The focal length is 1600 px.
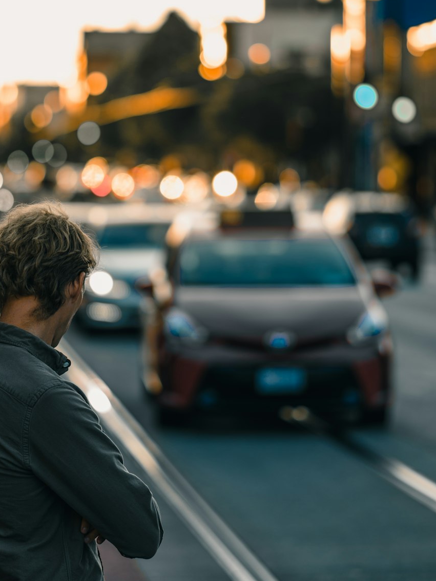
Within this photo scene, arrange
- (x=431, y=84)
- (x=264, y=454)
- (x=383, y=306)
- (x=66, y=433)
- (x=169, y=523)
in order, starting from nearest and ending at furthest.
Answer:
(x=66, y=433)
(x=169, y=523)
(x=264, y=454)
(x=383, y=306)
(x=431, y=84)

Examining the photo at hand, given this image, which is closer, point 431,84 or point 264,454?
point 264,454

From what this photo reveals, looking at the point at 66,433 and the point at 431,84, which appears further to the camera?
the point at 431,84

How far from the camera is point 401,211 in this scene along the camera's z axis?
34718 millimetres

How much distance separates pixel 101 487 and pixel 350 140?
233 ft

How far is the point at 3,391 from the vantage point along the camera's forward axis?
9.53 feet

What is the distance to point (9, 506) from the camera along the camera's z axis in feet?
9.58

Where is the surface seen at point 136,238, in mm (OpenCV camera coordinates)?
(-1167, -749, 22954)

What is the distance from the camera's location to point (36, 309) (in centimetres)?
302

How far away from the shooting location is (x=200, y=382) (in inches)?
458

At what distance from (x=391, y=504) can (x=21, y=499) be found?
6454 millimetres

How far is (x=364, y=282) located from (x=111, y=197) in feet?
165

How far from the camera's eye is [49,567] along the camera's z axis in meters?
2.95

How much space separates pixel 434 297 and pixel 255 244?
15.0 meters

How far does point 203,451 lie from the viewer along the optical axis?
11.2 metres

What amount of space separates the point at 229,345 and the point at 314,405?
0.75m

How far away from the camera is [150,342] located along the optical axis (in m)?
12.8

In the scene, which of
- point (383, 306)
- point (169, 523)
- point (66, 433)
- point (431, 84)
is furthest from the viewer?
point (431, 84)

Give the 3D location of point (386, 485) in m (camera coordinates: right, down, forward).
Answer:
(1.02, 1.18, 9.78)

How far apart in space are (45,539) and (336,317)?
354 inches

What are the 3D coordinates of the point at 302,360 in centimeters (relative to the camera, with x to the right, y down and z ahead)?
(61, 50, 1162)

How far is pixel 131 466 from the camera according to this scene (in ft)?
34.0
